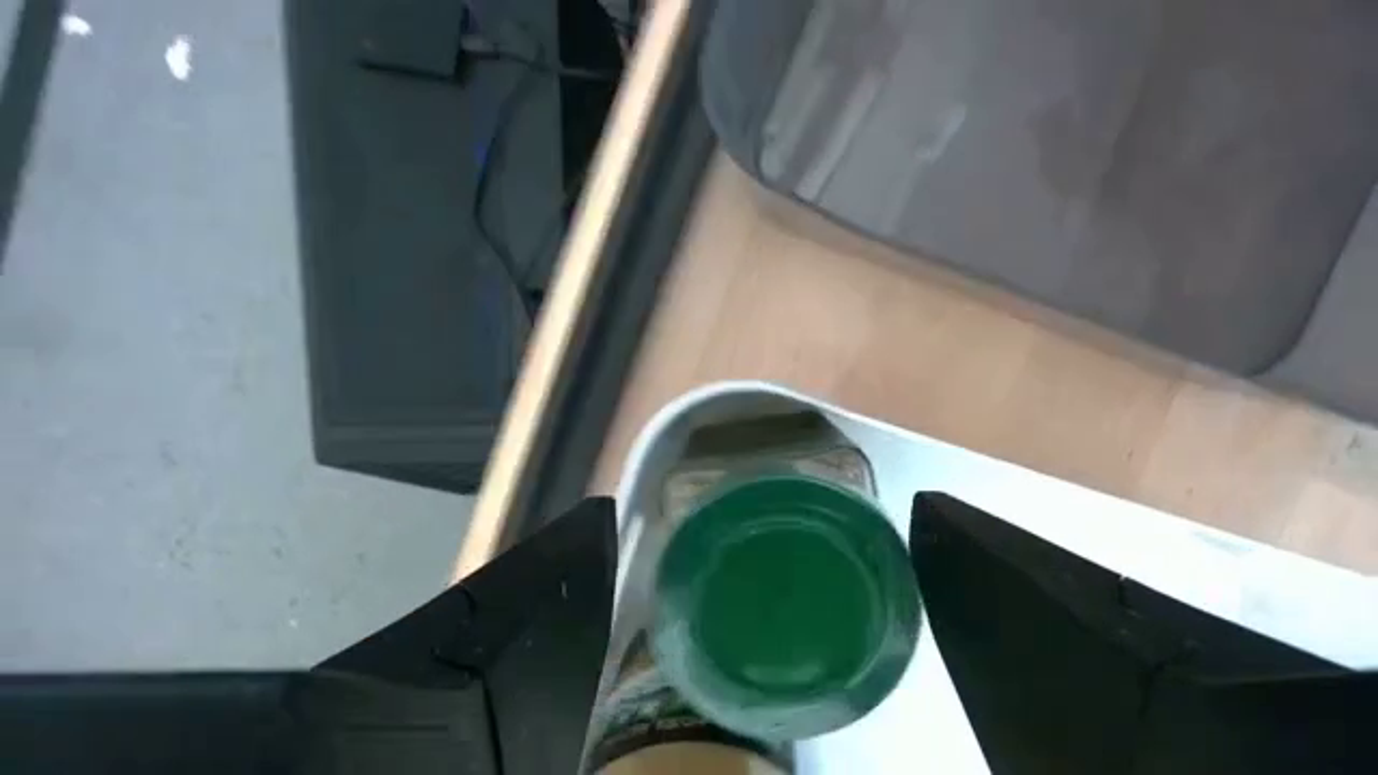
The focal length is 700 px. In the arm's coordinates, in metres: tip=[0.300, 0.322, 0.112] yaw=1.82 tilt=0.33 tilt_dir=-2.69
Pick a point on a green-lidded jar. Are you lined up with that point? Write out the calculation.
Green-lidded jar: pixel (786, 593)
Where the gripper would land: (759, 516)
Error right in the picture ≈ 0.004 m
Error up in the picture ≈ -0.010 m
Picture right, in the arm's axes = (cos(yaw), sin(yaw)) = (cos(1.82), sin(1.82)) = (-0.247, 0.969)
Picture up, in the arm's axes = (-sin(yaw), cos(yaw)) = (-0.969, -0.247)
Move = error right * picture right + error up * picture up = 0.004 * (-0.247, 0.969) + (-0.010) * (-0.969, -0.247) = (0.009, 0.006) m
Goal = tip + move = (0.300, 0.322) + (0.009, 0.006) = (0.309, 0.328) m
Distance to move = sqrt(0.009^2 + 0.006^2) = 0.011 m
Lined up (within 0.02 m)? 0.011 < 0.02, so yes
